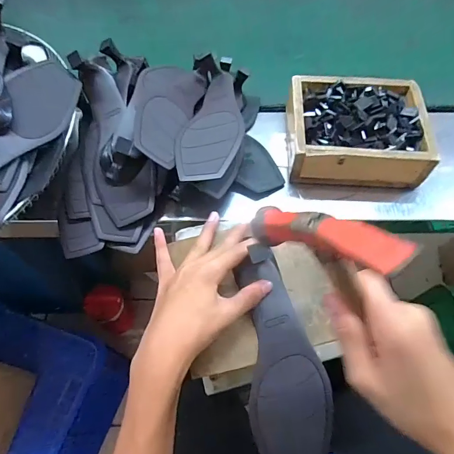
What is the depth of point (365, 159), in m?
0.47
